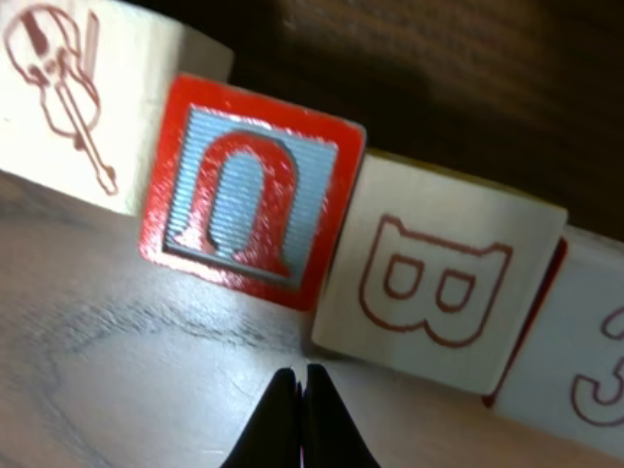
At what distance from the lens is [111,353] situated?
0.112 m

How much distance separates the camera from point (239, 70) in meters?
0.094

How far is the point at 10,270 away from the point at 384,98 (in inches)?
3.78

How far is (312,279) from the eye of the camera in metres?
0.071

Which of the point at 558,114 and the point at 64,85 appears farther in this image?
the point at 558,114

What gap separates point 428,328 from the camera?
0.070 meters

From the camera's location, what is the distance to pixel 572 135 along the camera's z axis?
0.296 feet

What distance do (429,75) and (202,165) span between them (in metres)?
0.048

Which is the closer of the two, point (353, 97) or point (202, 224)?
point (202, 224)

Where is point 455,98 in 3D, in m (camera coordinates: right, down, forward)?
(0.027, -0.026, 0.091)

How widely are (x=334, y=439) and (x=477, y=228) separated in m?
0.035

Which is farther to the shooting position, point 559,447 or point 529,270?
point 559,447

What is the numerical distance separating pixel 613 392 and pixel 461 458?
0.048 metres

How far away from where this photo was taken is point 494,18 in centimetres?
8.7

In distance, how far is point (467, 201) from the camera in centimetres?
6.6

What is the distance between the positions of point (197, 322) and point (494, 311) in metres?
0.067

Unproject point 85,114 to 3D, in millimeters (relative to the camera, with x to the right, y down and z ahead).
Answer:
(-35, -18, 70)

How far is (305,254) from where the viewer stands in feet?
0.230

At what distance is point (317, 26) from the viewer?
0.298ft

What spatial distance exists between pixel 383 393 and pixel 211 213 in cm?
6.2

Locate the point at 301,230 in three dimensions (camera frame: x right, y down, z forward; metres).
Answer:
(-0.002, -0.001, 0.070)
